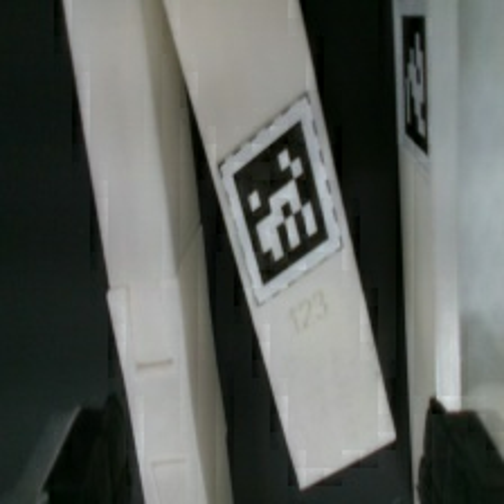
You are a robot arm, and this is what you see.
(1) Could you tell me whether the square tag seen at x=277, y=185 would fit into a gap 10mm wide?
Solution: Nope
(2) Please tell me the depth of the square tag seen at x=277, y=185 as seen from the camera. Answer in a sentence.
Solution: In this image, the depth of the square tag seen at x=277, y=185 is roughly 95mm.
